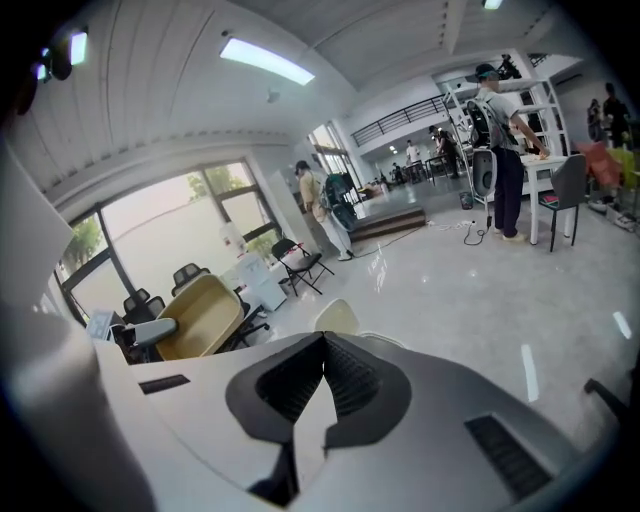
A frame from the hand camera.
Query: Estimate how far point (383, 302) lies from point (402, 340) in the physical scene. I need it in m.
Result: ~0.418 m
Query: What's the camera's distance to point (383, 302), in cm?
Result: 123.8 cm from the camera.
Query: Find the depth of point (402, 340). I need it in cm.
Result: 84.7 cm from the camera.
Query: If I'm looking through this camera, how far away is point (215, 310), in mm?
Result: Estimated at 246 mm.
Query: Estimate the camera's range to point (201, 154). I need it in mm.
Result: Depth: 1618 mm.
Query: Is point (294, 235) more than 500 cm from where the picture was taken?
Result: No.
